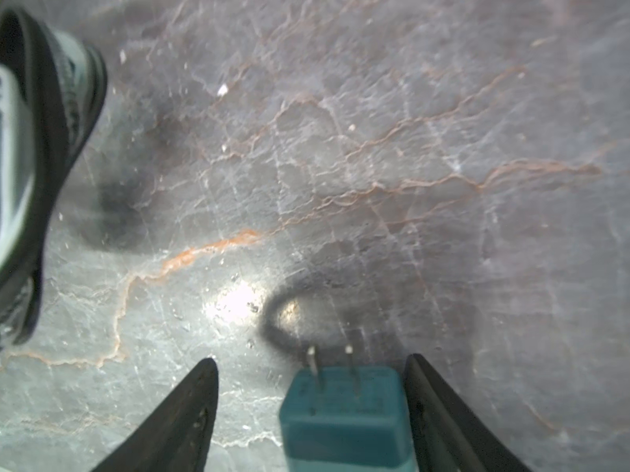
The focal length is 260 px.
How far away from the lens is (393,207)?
94 mm

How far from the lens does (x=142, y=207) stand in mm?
121

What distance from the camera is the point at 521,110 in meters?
0.081

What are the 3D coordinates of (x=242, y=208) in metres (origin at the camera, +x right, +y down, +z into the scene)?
(-0.030, -0.011, 0.109)

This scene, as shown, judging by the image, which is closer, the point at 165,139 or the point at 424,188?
the point at 424,188

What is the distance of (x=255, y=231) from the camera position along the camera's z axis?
0.358 ft

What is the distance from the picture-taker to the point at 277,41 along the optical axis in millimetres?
96

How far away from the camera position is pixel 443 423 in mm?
70

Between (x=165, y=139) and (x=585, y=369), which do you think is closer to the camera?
(x=585, y=369)

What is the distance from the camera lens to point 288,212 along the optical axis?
0.342 feet

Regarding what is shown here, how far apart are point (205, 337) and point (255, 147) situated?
84 millimetres

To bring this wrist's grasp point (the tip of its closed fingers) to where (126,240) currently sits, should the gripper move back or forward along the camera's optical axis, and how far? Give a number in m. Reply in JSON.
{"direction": "forward", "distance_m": 0.031}

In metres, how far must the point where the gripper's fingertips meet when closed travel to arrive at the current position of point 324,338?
0.016

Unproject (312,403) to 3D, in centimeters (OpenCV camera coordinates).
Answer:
(-0.1, 5.4, 9.2)

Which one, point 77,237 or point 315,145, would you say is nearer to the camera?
point 315,145

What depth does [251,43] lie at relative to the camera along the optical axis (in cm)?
9.8

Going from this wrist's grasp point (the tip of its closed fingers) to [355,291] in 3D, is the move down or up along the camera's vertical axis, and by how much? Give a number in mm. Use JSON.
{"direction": "up", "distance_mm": 29}

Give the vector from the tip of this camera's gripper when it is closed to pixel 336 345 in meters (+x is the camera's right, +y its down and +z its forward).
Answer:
(0.010, -0.007, 0.011)

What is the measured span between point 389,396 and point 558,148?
8.9 centimetres

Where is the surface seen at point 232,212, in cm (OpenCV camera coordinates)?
(-3.5, -0.9, 11.0)

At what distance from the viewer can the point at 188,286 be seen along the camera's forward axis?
0.122 metres

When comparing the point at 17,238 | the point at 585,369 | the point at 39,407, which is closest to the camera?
the point at 17,238

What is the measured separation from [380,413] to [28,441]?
237 mm

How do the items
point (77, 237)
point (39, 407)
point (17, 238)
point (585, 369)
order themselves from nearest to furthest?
1. point (17, 238)
2. point (585, 369)
3. point (77, 237)
4. point (39, 407)

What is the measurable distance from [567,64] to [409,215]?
2.30 inches

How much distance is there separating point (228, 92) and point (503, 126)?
3.85 inches

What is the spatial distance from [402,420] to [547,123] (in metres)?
0.095
